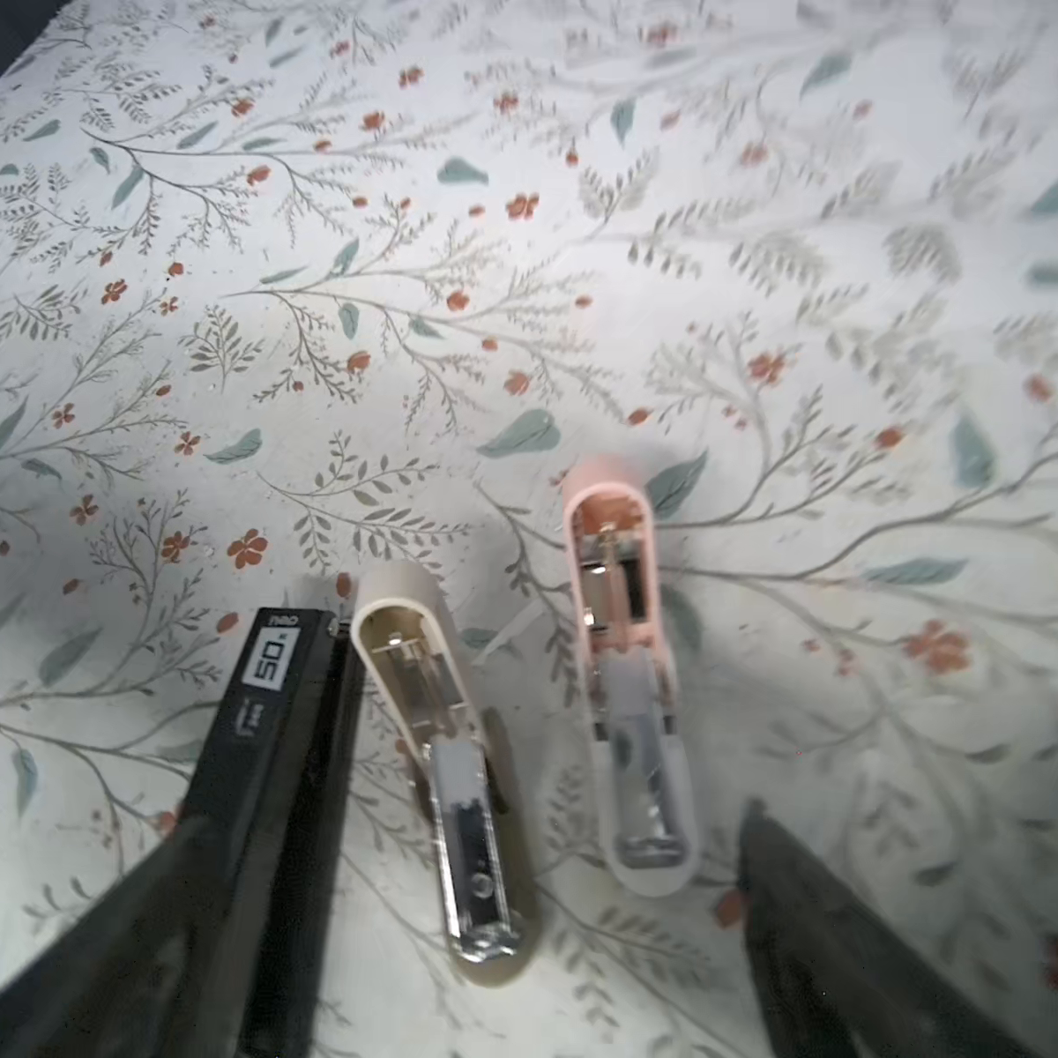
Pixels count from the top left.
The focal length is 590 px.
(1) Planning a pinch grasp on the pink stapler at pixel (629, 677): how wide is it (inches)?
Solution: Approximately 1.0 inches
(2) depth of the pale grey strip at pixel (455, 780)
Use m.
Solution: Approximately 0.171 meters
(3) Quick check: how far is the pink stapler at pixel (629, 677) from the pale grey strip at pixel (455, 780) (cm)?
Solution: Approximately 5.7 centimeters
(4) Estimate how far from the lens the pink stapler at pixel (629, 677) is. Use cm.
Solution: Approximately 16.9 centimeters
